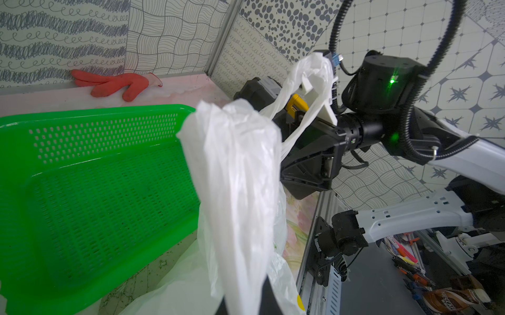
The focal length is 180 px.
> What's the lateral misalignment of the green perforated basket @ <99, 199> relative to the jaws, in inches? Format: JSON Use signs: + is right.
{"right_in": -10.7}
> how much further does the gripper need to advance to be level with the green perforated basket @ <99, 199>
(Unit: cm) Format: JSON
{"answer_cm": 19.0}
